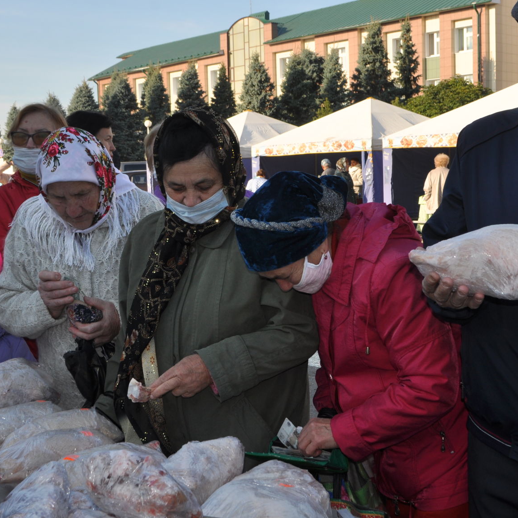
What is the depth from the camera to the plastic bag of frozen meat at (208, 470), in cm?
158.1
